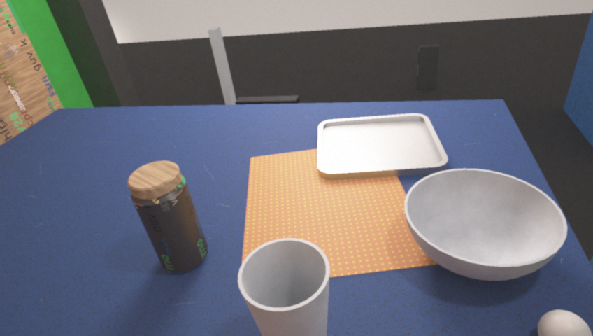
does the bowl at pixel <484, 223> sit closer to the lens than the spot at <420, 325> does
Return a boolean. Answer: false
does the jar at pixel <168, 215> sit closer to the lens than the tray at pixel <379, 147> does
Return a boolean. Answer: true
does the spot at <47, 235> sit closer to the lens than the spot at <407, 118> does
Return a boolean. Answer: true
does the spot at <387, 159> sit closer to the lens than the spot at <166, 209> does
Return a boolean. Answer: false
